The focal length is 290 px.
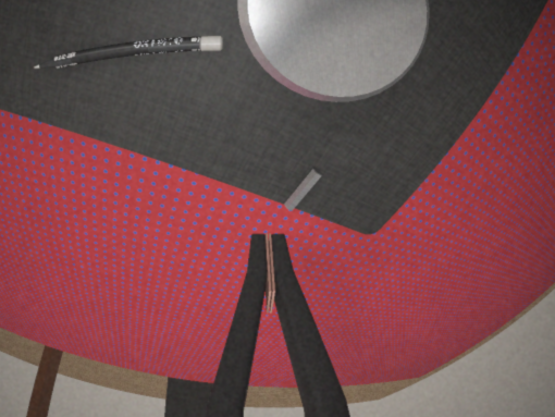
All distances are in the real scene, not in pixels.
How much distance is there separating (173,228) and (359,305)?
8.99 inches

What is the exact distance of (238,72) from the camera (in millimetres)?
140

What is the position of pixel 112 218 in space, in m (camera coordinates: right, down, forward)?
(-0.126, 0.007, 0.196)

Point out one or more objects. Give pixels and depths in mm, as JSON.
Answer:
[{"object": "can", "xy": [334, 20], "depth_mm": 96}, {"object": "pen", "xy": [136, 50], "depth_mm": 117}]

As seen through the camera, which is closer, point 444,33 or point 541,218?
point 444,33

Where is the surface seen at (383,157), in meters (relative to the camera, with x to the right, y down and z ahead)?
(0.072, -0.034, 0.184)

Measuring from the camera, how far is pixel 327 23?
0.319 ft

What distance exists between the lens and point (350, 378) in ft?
1.82

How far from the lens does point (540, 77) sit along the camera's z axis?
14.4 centimetres

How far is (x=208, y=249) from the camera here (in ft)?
0.75

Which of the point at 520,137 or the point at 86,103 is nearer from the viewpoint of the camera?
the point at 86,103

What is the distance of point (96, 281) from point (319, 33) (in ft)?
0.95

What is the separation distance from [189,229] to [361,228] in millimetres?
136

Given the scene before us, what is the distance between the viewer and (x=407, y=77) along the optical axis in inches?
5.82

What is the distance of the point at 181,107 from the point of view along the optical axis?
0.15 m

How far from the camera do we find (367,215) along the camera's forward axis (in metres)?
0.22

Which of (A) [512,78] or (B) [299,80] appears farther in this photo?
(A) [512,78]

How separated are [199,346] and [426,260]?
0.31 m
